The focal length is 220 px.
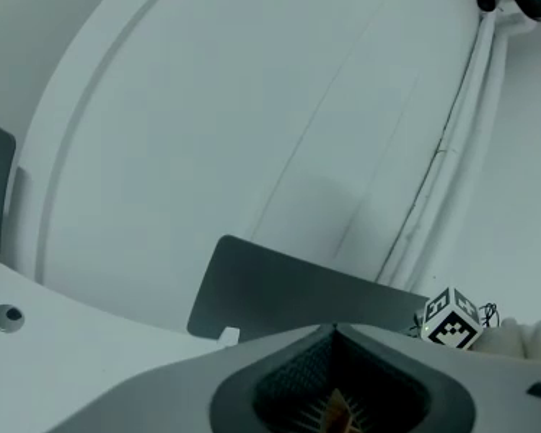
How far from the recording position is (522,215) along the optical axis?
1.894 feet

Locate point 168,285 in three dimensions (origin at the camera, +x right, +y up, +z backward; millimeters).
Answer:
(-260, -165, -535)

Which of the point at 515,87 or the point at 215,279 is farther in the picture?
the point at 515,87

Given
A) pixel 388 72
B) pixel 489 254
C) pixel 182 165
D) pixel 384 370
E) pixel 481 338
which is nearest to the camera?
pixel 384 370

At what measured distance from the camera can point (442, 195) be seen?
1.986 feet

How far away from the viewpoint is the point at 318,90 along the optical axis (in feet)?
1.705

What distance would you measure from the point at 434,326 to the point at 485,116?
113.4cm

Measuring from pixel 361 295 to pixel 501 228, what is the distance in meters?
0.849

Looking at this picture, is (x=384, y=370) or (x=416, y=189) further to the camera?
(x=416, y=189)

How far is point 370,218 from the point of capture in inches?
25.95

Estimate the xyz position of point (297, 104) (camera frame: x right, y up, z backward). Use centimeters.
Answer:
(5.8, 28.2, -51.6)

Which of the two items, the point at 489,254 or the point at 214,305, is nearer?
the point at 214,305

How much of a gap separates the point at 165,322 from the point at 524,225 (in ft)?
4.752

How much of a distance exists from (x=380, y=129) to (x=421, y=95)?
263mm

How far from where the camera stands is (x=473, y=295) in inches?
26.97

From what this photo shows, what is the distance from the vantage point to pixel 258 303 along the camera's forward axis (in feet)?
1.564

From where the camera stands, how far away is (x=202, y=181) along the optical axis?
50.6 cm

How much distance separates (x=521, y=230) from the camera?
1.873 ft

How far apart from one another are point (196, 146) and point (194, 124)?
0.157ft

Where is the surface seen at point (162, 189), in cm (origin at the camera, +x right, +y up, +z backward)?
(-24.2, 5.9, -48.8)

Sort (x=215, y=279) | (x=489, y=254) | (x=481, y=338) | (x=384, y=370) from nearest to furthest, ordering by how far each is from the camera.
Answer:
(x=384, y=370), (x=481, y=338), (x=215, y=279), (x=489, y=254)

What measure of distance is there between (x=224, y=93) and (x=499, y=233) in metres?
1.240

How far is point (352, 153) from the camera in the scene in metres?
0.588
